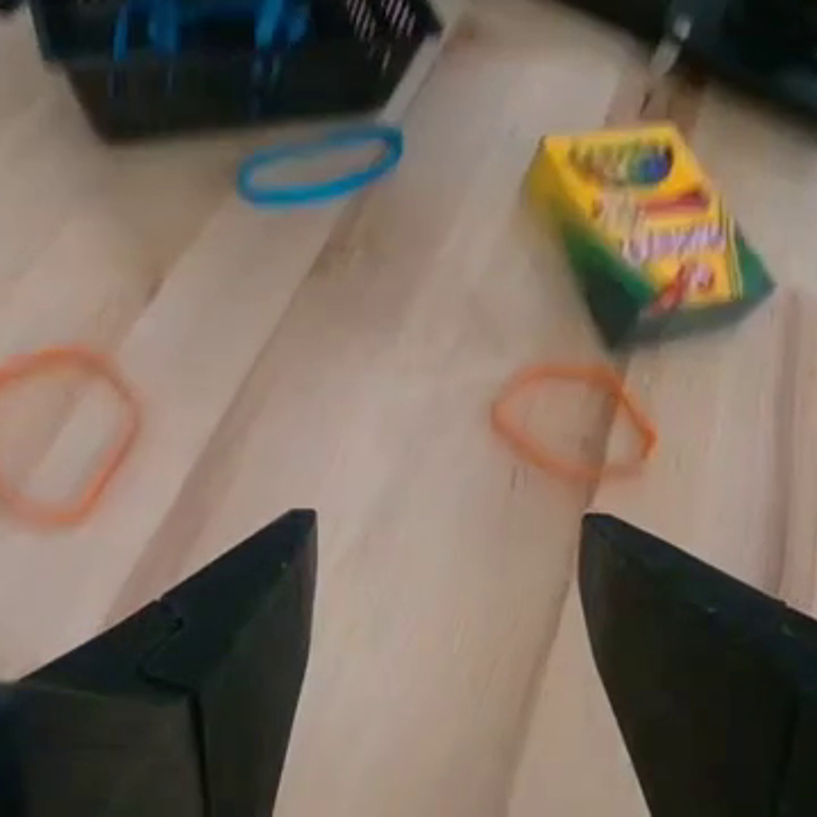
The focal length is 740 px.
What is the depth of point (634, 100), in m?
0.387
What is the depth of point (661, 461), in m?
0.293
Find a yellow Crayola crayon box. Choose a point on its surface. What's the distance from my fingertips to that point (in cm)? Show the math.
Where the fingertips would meet: at (465, 537), depth ~ 10.9 cm
Yellow Crayola crayon box: at (675, 280), depth ~ 30.1 cm
Ahead = object depth - fingertip depth = 30.1 - 10.9 = 19.2 cm
Right of the fingertips ~ 10.5 cm
Down from the fingertips ~ -7.2 cm
Straight-line distance = sqrt(ahead**2 + right**2 + down**2) = sqrt(19.2**2 + 10.5**2 + (-7.2)**2) = 23.0 cm
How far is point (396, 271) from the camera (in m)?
0.309
